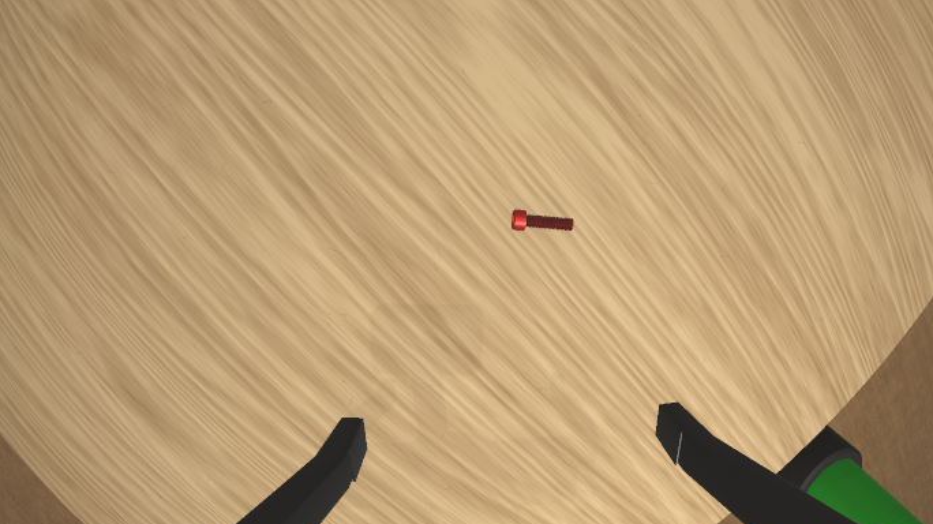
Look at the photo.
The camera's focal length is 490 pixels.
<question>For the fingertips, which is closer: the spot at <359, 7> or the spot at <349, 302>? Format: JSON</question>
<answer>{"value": "spot at <349, 302>"}</answer>
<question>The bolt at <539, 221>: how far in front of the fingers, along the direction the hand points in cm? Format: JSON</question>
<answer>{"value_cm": 16.2}</answer>
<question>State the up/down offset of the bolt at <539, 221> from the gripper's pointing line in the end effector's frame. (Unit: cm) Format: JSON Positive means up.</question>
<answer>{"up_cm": 4.4}</answer>
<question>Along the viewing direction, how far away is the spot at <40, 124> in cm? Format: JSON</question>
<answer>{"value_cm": 26.6}</answer>
